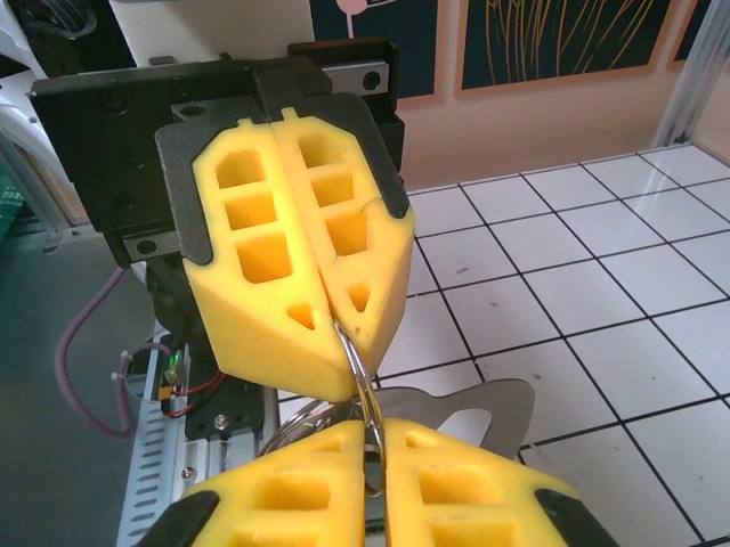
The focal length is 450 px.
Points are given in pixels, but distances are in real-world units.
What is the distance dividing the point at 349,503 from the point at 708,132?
930 millimetres

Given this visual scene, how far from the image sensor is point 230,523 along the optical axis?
0.058 metres

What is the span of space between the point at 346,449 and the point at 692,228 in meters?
0.668

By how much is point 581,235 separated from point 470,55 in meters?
0.298

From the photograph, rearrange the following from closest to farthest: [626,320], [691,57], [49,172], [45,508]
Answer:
[45,508] < [626,320] < [49,172] < [691,57]

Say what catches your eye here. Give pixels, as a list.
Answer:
- keyring [358,367]

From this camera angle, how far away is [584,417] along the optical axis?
1.324 ft

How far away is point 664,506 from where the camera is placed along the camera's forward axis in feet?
1.137

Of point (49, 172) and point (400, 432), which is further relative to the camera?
point (49, 172)

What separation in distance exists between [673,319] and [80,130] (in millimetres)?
548

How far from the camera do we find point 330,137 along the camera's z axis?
10.9 cm

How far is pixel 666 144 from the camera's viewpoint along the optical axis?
2.604 ft

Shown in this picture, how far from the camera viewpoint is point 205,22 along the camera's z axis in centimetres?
11.7

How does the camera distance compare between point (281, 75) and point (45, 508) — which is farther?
point (45, 508)

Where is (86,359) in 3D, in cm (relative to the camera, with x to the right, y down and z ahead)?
(-30.4, 8.9, 48.7)

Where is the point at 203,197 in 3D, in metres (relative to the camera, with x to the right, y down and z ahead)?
(-0.034, -0.017, 0.096)

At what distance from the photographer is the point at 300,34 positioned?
0.426ft

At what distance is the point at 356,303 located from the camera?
3.71 inches
